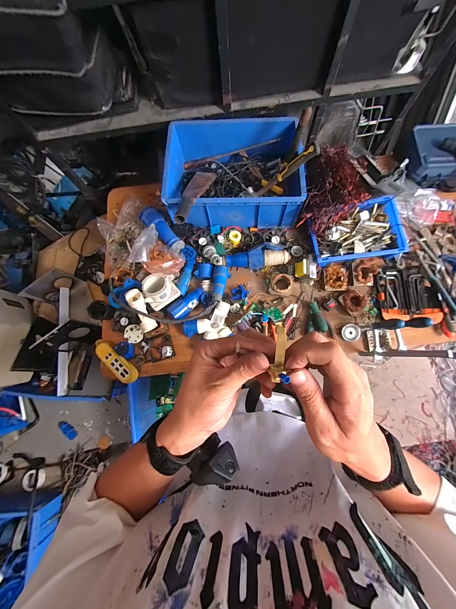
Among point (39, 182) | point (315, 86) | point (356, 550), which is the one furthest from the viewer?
point (39, 182)

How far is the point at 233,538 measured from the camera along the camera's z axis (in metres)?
0.22

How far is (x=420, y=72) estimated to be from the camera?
2.653 feet

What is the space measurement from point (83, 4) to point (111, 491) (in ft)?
3.40

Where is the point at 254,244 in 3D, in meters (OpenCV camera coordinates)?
(0.106, -0.237, 0.875)

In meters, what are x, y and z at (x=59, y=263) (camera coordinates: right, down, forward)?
(-0.878, -0.221, 1.205)

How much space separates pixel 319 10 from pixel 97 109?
750mm

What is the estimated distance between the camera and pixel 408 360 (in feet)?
4.75

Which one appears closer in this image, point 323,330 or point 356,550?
point 356,550

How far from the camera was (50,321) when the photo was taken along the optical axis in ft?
3.58

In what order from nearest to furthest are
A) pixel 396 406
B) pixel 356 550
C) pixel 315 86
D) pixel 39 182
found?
1. pixel 356 550
2. pixel 315 86
3. pixel 39 182
4. pixel 396 406

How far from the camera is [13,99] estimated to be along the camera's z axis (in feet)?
2.35

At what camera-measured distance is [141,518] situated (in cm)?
28.9

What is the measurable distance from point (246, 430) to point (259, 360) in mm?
292

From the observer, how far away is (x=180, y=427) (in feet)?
0.72

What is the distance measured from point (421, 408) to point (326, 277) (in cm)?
127.5

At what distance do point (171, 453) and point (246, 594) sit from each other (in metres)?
0.12

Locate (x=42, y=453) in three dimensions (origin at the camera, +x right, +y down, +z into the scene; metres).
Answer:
(-1.119, 0.897, 1.432)

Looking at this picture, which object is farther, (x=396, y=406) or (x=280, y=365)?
(x=396, y=406)

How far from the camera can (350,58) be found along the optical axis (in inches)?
29.92

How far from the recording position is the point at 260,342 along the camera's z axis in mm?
204

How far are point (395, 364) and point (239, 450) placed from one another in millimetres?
1536
